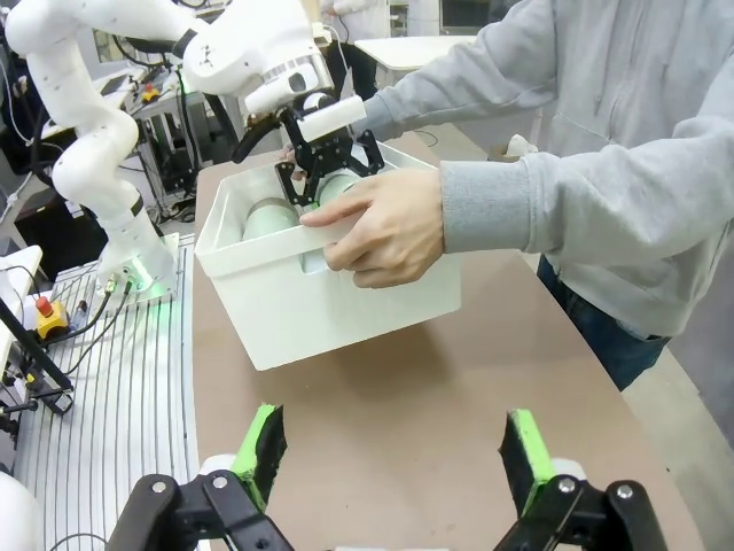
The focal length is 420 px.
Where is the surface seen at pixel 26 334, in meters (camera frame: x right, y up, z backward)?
(-0.587, -0.080, -0.534)

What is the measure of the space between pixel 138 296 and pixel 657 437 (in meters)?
1.834

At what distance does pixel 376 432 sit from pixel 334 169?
34.8 centimetres

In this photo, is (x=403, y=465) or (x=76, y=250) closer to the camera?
(x=403, y=465)

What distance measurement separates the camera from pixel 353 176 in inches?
20.93

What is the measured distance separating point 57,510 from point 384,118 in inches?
37.65

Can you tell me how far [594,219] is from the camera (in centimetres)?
31.7

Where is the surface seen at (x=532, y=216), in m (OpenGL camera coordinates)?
(0.141, 0.061, -0.330)

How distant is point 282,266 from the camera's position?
409 millimetres

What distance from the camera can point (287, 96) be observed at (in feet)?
1.465

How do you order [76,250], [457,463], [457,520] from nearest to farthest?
[457,520]
[457,463]
[76,250]

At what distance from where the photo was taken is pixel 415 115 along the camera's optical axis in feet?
2.217

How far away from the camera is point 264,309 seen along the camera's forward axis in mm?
432

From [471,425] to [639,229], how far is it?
326 mm

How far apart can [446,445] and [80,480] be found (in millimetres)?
665

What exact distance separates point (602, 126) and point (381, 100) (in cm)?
38.3

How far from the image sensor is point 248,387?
0.569 m

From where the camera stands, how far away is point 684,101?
13.56 inches

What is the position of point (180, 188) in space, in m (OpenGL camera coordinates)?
(-1.307, 0.695, -2.627)

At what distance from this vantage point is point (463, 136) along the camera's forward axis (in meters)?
3.056

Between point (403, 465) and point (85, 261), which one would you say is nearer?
point (403, 465)

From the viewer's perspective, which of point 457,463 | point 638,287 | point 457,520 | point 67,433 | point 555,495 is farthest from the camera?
point 67,433

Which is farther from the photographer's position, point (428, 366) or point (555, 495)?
point (428, 366)
